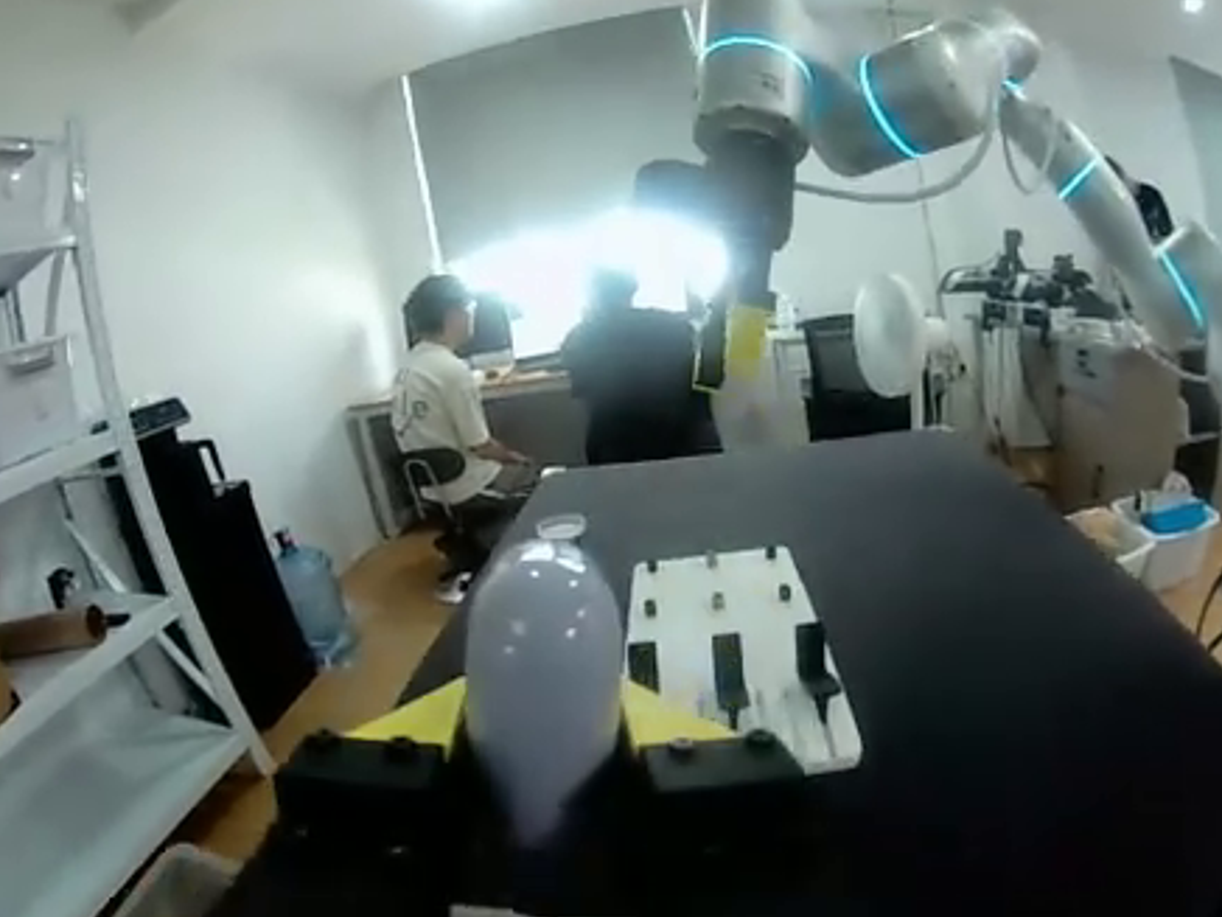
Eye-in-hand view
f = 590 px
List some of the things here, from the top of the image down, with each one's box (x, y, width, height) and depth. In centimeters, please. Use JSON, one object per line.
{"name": "computer monitor", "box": [460, 292, 53, 67], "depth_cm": 286.8}
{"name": "office chair", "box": [802, 314, 109, 126], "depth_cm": 182.8}
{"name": "office chair", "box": [398, 449, 109, 154], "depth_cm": 212.8}
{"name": "blue water jug", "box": [275, 530, 81, 137], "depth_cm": 181.6}

